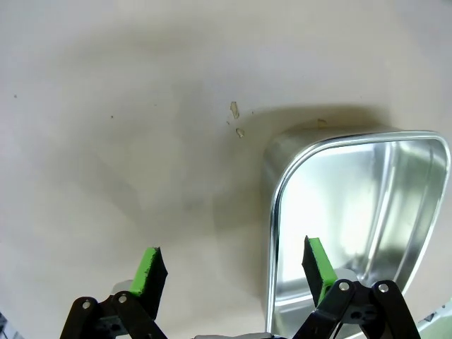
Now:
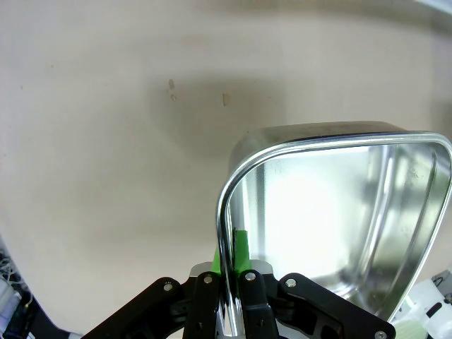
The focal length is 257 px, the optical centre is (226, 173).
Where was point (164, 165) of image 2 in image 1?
[229, 237]
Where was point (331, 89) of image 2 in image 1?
[437, 102]
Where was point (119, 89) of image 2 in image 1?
[138, 125]
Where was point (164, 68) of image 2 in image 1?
[220, 82]
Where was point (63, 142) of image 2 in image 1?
[58, 217]
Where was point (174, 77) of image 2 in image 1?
[240, 97]
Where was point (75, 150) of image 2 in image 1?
[80, 228]
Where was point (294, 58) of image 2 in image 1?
[403, 61]
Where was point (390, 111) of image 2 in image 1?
out of view
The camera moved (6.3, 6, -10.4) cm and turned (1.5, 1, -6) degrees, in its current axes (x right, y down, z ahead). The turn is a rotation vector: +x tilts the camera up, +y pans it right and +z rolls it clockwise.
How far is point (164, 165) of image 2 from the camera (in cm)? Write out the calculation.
Match in image 1: (229, 237)
Lens distortion: small
Corrected for the turn = (229, 237) rotated by (-1.5, -1, 6) degrees = (217, 244)
Disparity in y = 244 - 165 = 79 px
Pixels from centre = 244 - 173 = 71 px
Depth = (focal length * move down - pixels from centre * move ahead) / disparity = (257 * 6 - 71 * (-10.4)) / 79 = (1542 - (-738.4)) / 79 = 2280.4 / 79 = 28.9 cm
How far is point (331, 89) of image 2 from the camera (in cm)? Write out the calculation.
Match in image 1: (437, 102)
Lens distortion: too large to triangulate
Depth by eye ≈ 27.2 cm
